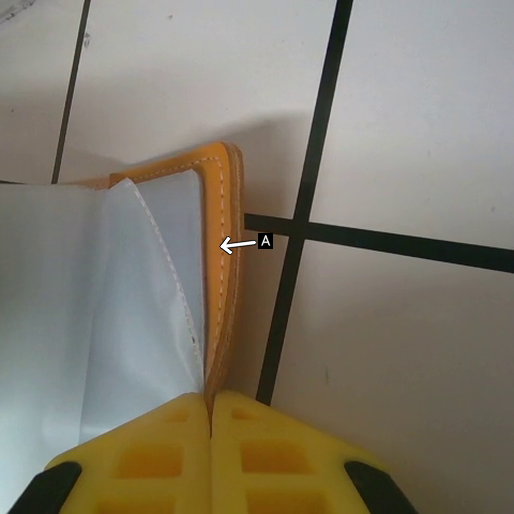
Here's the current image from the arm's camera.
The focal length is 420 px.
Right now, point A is 38 millimeters from the gripper tips.
